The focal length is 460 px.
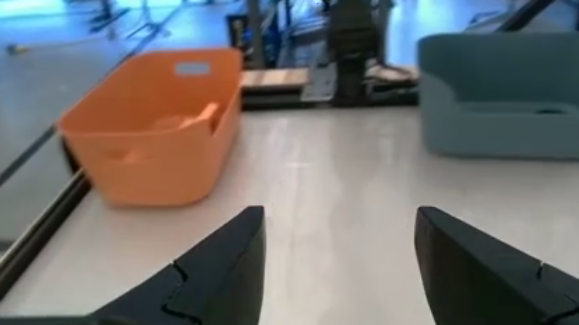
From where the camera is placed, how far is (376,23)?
707 millimetres

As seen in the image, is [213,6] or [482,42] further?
[213,6]

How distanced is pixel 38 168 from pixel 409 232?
2437mm

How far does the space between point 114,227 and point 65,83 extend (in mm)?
3374

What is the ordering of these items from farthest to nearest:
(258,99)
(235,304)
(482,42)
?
1. (258,99)
2. (482,42)
3. (235,304)

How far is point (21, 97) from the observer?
3386mm

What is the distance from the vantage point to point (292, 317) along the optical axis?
44.1cm

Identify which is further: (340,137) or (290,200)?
(340,137)

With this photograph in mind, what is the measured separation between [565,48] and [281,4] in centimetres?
270.5

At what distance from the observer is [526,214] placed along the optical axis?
0.524m

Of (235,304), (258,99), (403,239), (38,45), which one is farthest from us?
(38,45)

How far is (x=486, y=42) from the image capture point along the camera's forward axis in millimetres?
695

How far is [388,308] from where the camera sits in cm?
43.8

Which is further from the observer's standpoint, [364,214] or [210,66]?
[210,66]

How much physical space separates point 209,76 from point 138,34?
393.7 centimetres

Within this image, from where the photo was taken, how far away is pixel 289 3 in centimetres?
316.6

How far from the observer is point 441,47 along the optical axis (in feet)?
2.341

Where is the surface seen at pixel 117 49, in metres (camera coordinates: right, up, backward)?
(-1.532, 1.008, -4.066)

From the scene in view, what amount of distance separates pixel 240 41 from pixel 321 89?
2168 millimetres

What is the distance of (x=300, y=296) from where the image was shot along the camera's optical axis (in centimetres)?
46.1

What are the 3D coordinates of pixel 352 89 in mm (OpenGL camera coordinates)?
(109, 125, -772)

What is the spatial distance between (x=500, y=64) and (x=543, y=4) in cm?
10.5

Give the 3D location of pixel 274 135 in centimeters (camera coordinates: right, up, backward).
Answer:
(-2.4, 4.4, -73.9)
